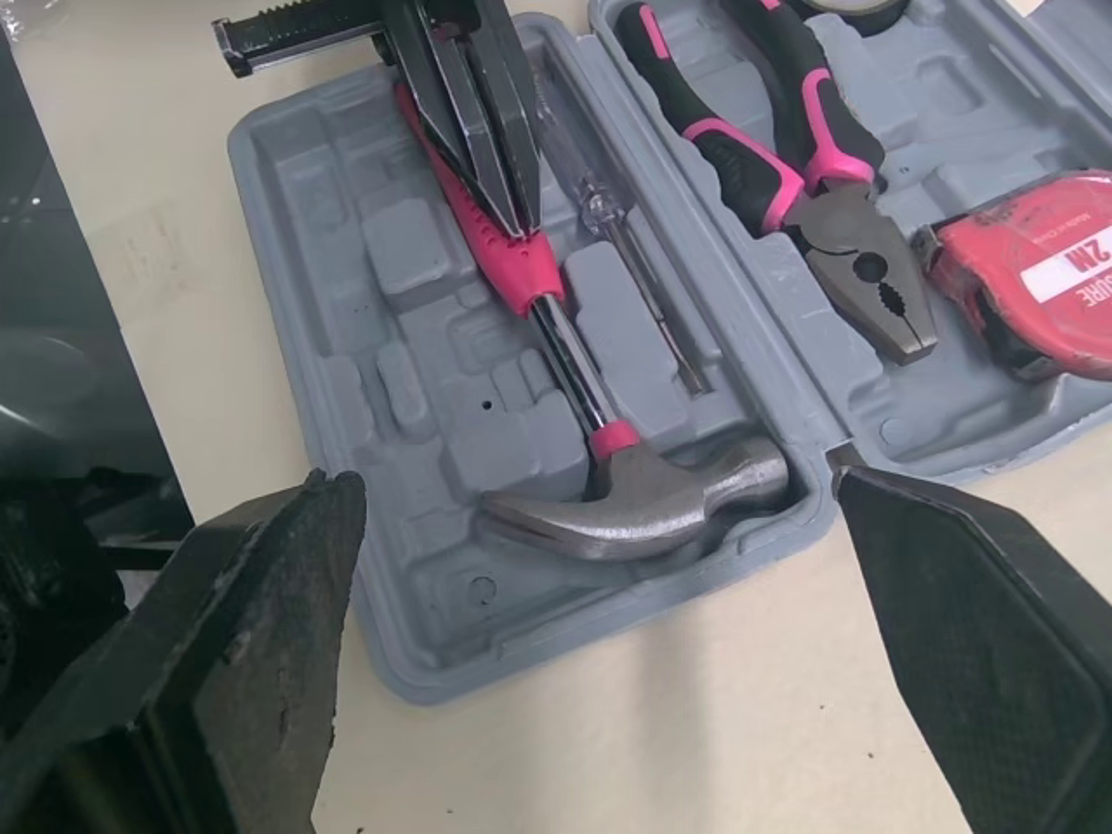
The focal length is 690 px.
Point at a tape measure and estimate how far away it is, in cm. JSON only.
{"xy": [1025, 261], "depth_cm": 18.2}
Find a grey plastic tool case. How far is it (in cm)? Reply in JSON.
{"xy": [426, 395], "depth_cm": 19.4}
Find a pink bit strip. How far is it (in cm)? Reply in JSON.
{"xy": [789, 190], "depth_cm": 19.7}
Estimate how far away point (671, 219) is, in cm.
19.6
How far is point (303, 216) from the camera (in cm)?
22.2
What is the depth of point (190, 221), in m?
0.251
